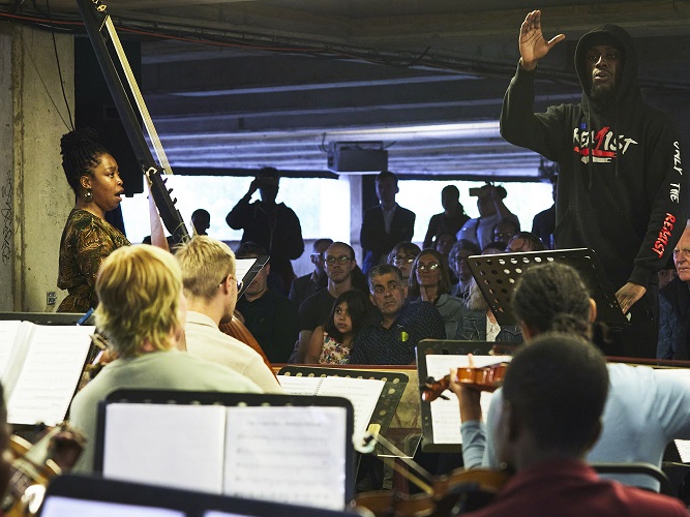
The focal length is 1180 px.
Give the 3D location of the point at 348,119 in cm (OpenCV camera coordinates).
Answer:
(4, -172, 1467)

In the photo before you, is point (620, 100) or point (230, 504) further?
point (620, 100)

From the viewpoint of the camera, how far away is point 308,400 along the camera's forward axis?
2640 mm

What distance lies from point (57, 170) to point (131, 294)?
4.37 m

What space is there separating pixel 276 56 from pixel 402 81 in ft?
5.12

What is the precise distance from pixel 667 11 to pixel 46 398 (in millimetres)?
5271

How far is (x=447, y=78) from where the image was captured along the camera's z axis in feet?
39.5

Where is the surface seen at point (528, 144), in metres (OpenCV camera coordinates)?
(0.81, -0.51, 5.21)

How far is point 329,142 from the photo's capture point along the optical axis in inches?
679

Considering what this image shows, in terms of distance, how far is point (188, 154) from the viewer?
66.8 ft

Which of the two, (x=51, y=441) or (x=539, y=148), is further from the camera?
(x=539, y=148)

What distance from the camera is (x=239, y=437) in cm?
265

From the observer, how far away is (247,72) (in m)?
11.5

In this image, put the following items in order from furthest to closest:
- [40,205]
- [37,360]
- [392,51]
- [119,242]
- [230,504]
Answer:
[392,51] → [40,205] → [119,242] → [37,360] → [230,504]

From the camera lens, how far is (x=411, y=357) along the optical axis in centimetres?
649

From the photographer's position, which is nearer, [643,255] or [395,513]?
[395,513]

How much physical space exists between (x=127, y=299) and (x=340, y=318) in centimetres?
357

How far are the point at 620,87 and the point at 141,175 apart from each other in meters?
4.05

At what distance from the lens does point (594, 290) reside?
14.3 feet

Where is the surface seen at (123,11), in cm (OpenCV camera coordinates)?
(-137, -154, 744)

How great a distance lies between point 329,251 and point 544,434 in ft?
19.4

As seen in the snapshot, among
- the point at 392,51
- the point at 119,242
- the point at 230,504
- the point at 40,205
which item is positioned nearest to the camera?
the point at 230,504

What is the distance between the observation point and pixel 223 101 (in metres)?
13.6
